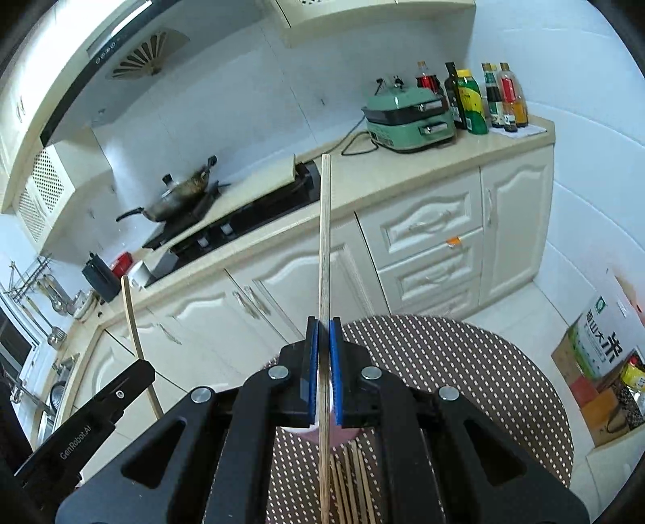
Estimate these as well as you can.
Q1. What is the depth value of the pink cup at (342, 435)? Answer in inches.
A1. 9.9 in.

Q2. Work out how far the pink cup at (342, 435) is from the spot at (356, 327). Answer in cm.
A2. Best guess: 19.9 cm.

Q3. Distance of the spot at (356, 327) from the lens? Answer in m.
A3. That's 0.421 m.

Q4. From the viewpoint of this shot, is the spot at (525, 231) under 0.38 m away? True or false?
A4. False.

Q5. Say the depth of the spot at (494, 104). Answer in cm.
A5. 58.2 cm from the camera.

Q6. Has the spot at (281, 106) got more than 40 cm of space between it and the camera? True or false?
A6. True.

